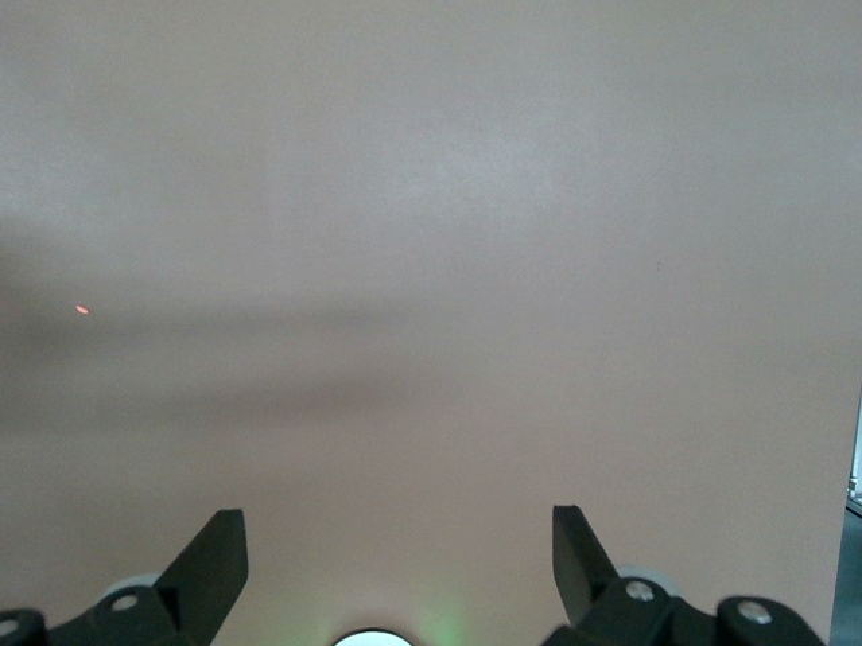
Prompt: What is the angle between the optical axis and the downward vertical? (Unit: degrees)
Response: 12 deg

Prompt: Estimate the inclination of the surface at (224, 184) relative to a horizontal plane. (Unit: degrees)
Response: 0 deg

